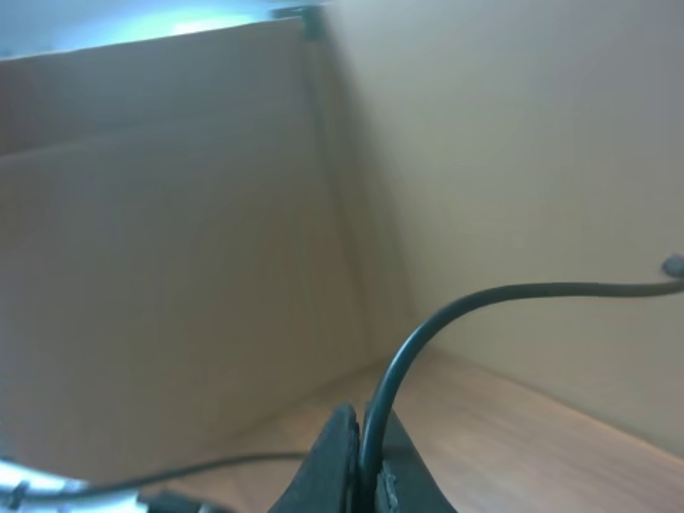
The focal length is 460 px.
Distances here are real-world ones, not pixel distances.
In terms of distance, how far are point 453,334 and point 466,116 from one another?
1.476 ft

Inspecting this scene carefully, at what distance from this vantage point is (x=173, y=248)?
0.830 meters

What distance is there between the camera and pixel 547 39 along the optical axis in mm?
549

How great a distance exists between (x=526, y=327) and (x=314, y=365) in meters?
0.435

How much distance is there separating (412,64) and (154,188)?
49.1 cm

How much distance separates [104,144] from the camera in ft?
2.526

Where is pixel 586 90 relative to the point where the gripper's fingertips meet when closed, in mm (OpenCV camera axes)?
(284, -231, 432)

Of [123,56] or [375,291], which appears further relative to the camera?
[375,291]

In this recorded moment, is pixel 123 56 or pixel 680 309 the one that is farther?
pixel 123 56

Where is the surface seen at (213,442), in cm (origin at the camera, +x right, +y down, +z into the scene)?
(-24.2, 35.1, 88.4)

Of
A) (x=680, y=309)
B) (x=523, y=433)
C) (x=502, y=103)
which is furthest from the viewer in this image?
(x=523, y=433)

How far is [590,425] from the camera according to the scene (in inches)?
26.33

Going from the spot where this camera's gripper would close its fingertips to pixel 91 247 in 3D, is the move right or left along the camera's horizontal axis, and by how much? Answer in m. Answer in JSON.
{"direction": "left", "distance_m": 0.412}

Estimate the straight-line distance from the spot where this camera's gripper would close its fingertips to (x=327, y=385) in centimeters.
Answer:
92.0

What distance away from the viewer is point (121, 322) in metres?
0.800

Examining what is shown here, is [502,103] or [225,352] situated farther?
[225,352]

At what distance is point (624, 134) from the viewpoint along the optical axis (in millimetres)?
506

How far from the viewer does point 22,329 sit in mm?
741

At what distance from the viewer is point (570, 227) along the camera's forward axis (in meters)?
0.614

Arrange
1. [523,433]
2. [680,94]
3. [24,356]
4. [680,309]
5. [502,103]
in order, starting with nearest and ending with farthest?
[680,94], [680,309], [502,103], [523,433], [24,356]

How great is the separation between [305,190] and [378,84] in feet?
0.819

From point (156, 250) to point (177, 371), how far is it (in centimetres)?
22.1

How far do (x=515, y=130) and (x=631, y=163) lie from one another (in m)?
0.172

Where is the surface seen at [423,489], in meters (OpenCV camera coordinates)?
(0.011, 0.030, 0.059)

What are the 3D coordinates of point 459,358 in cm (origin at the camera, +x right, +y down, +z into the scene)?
(24.6, 21.3, 95.4)

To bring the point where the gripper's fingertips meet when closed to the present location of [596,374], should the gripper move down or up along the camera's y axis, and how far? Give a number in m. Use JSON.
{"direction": "down", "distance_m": 0.140}

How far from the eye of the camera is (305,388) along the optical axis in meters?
0.961
